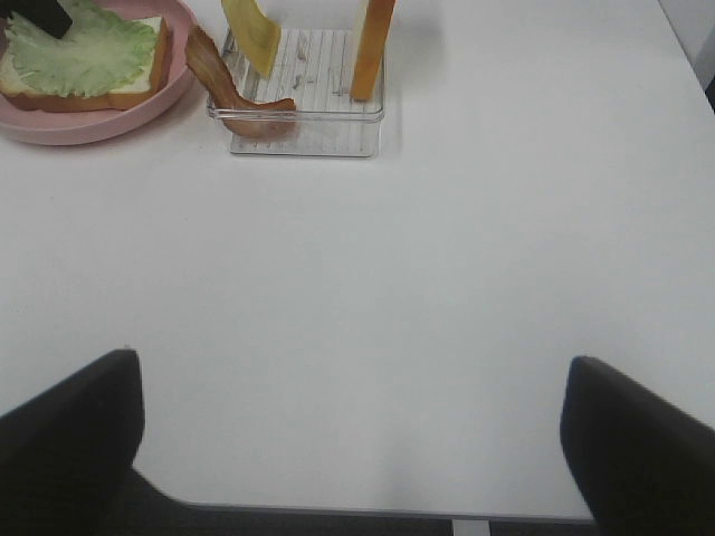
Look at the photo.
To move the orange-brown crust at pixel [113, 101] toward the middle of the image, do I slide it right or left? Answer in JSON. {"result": "right"}
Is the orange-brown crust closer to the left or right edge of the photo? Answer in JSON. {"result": "left"}
